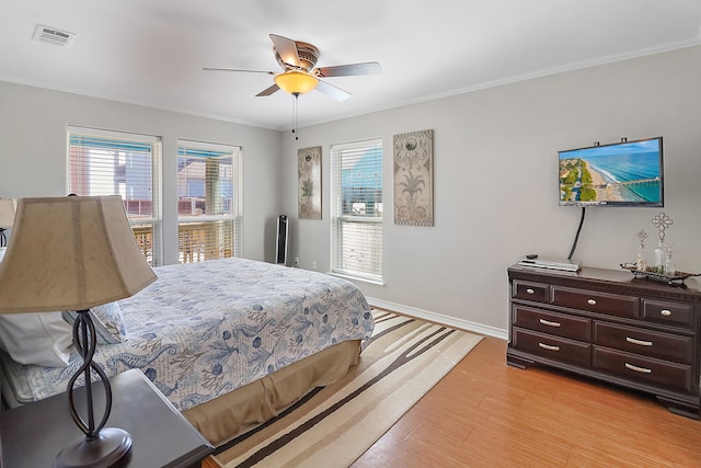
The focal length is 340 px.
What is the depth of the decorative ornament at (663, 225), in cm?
261.3
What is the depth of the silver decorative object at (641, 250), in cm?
265.8
